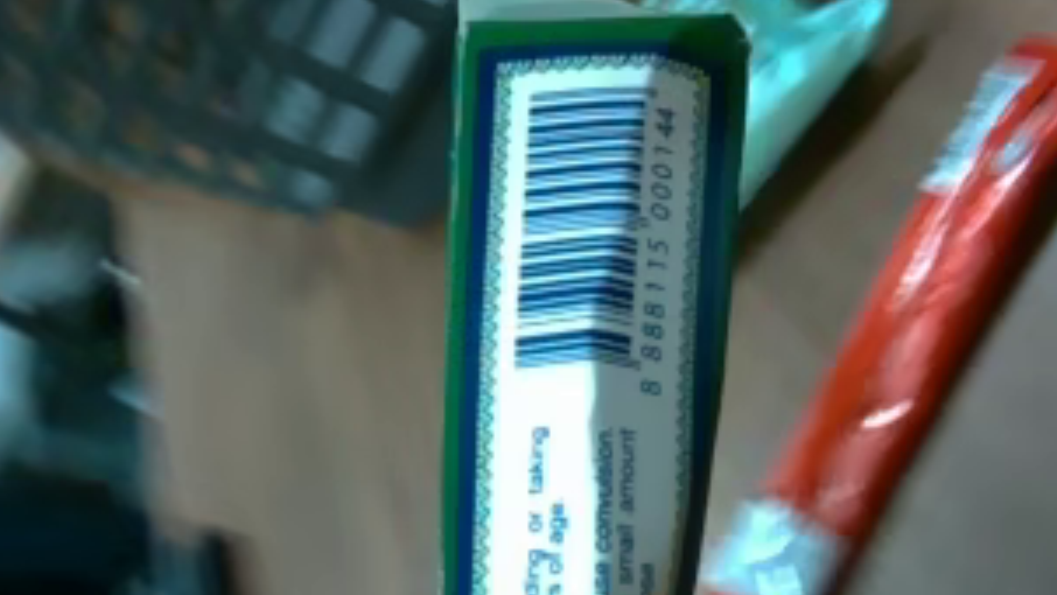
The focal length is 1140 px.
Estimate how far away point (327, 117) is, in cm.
41.3
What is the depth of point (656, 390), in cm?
8.2
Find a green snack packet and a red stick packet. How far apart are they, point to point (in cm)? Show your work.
Green snack packet: at (600, 82), depth ≈ 8.2 cm
Red stick packet: at (810, 519), depth ≈ 26.3 cm
Difference across the image ≈ 7.3 cm
Depth difference = 26.3 − 8.2 = 18.1 cm
Straight-line distance = √(difference across the image² + depth difference²) = √(7.3² + 18.1²) = 19.5 cm
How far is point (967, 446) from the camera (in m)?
0.248
